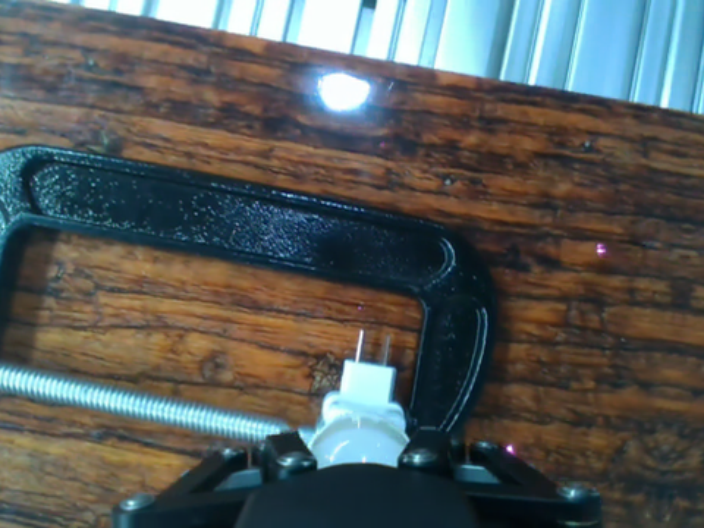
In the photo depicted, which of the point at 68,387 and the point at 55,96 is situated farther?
the point at 55,96

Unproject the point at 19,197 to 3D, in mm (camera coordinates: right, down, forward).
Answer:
(-173, -35, 352)

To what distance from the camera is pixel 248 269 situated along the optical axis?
0.370 meters

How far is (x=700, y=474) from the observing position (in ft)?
1.221

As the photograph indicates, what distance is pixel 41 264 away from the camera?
36.3 centimetres

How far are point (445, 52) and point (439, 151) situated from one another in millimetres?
60

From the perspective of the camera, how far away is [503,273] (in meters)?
0.374

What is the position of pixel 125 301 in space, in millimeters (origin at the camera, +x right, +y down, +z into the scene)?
(-123, 20, 365)

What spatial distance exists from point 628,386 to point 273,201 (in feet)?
0.738

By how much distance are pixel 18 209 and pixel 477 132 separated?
0.826 ft

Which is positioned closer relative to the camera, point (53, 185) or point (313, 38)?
point (53, 185)

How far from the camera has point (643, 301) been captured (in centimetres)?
37.7

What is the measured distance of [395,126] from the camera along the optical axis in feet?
1.237

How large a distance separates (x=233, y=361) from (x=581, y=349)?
195mm

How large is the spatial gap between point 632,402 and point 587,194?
0.397 ft

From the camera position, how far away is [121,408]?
0.340 meters

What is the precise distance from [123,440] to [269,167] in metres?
0.167

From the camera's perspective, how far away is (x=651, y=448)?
37.2 centimetres

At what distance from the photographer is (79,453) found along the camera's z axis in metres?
0.358

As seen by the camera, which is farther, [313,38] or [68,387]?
[313,38]

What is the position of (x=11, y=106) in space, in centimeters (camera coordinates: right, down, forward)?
(-18.6, -8.6, 36.9)
